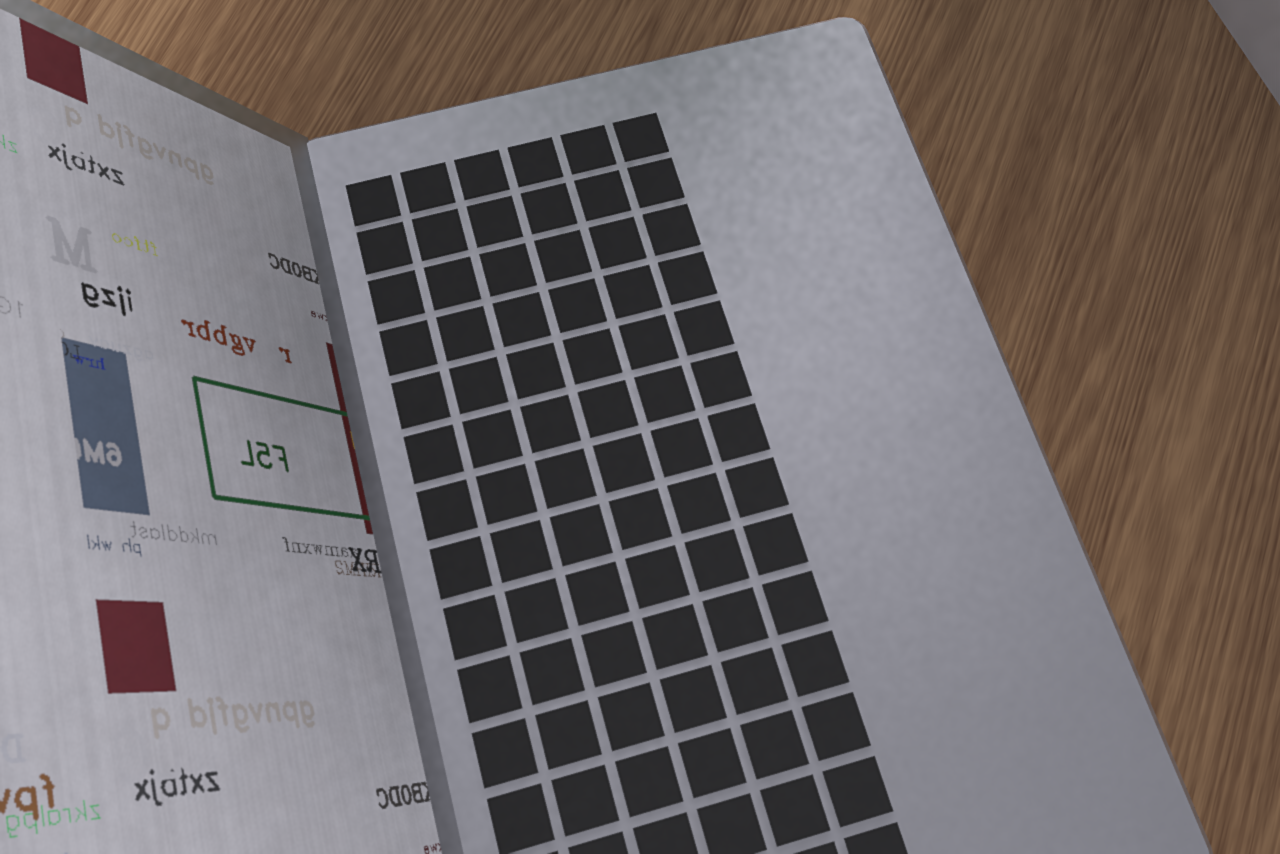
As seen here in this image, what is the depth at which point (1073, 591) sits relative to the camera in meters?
0.367

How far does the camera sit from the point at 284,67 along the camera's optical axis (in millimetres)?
443

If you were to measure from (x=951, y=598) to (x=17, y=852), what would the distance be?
255 millimetres

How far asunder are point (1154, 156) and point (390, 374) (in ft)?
0.927

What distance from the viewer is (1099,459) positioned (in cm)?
39.5

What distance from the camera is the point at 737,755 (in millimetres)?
348

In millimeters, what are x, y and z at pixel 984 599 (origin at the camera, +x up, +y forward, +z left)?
(-53, 366, -105)

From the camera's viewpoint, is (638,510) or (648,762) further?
(638,510)

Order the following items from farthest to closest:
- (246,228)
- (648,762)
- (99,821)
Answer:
(246,228) > (648,762) > (99,821)

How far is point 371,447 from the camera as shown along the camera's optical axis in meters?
0.379

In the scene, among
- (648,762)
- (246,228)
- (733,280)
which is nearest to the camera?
(648,762)

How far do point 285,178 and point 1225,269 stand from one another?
324 millimetres

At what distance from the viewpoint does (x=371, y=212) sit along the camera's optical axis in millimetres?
408

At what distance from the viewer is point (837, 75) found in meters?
0.431

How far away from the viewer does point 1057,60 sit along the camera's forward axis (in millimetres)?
449

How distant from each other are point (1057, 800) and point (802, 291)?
17.5cm

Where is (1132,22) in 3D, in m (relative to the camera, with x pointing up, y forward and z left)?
(0.153, 0.455, -0.187)

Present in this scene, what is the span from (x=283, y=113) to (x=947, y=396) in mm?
256

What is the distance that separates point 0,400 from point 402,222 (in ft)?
0.536

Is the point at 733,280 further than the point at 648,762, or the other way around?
the point at 733,280

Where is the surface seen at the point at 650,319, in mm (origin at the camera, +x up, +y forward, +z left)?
(35, 396, -3)

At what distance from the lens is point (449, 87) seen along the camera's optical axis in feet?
1.447

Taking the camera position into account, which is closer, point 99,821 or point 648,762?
point 99,821
